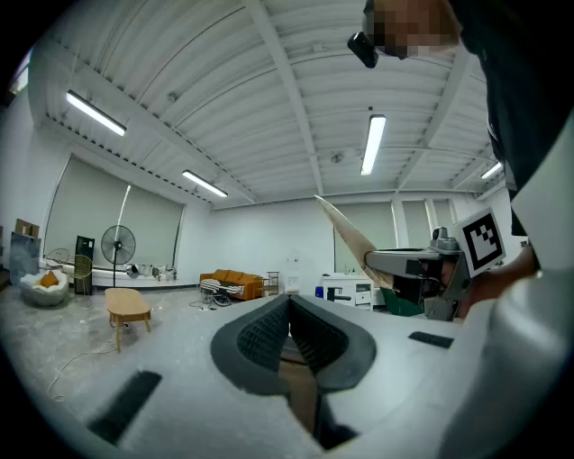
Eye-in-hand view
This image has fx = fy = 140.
[request] I'm trying to figure out how much farther back the spot at x=373, y=199 is than the spot at x=366, y=295. Any idea (m)? Digits only.
[reply] 0.94
[request] is the spot at x=169, y=182 behind the spot at x=397, y=178 depth-wise
Yes or no?
[reply] Yes
[request] How far from the camera would you say the spot at x=287, y=285 is (m)? Digits only.
[reply] 2.89
[request] Need to know the nearer one: the spot at x=348, y=109 or the spot at x=197, y=204.
[reply] spot at x=348, y=109
[request] Please determine how far apart the spot at x=197, y=204 and the spot at x=373, y=199 are. Report lengths in m. Digits only.
[reply] 5.53
[request] How far do you reckon the spot at x=366, y=295 is from the spot at x=397, y=178 (m)? Digits only.
[reply] 2.82
